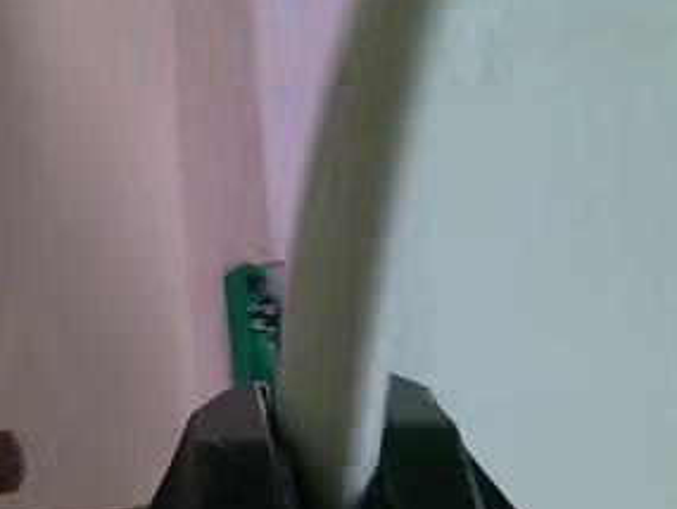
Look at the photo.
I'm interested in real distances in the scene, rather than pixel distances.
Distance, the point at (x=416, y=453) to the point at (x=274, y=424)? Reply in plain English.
Straight-line distance, the point at (x=416, y=453) to the point at (x=274, y=424): 1.2 cm.
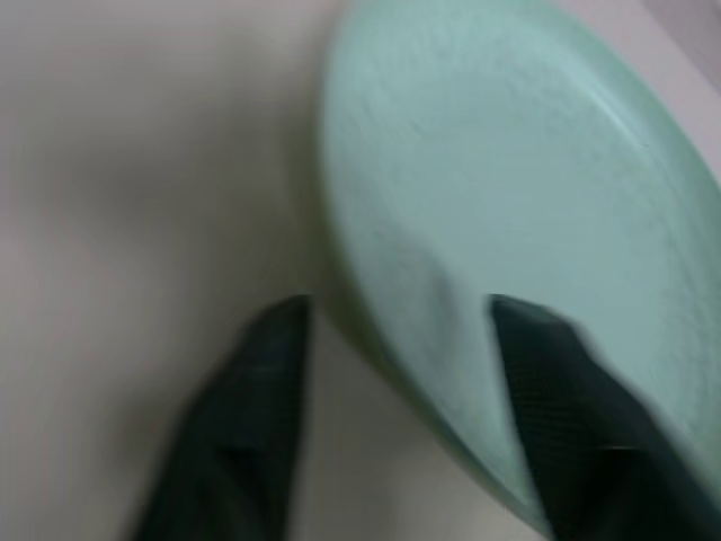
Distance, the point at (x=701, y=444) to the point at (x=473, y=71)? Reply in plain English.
Straight-line distance, the point at (x=701, y=444) to the point at (x=473, y=71): 16.2 cm.
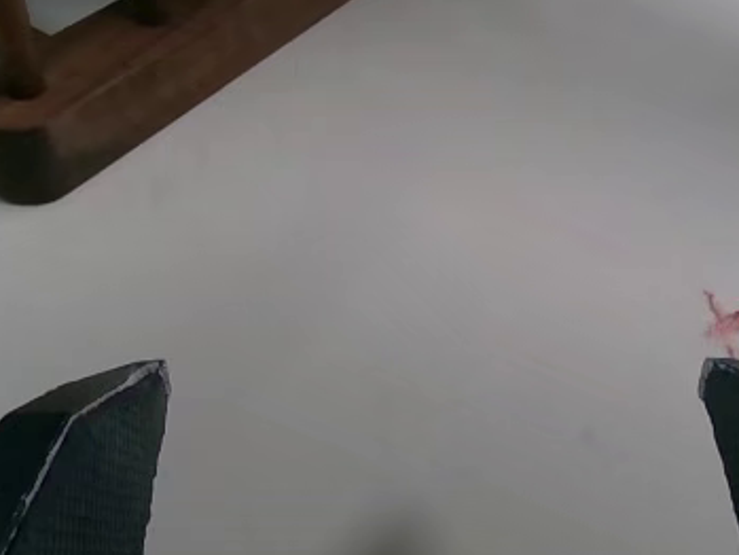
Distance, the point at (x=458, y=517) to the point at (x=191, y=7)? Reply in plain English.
Straight-line distance, the point at (x=458, y=517) to the point at (x=191, y=7): 13.7 cm.
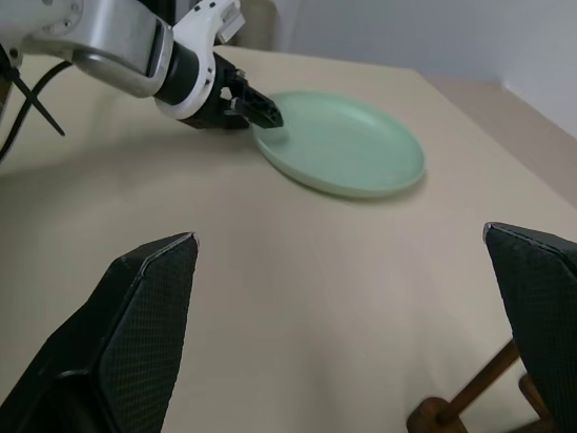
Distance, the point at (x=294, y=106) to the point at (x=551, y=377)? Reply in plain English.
Straight-line distance, the point at (x=294, y=106) to the point at (x=551, y=377): 48.3 cm.
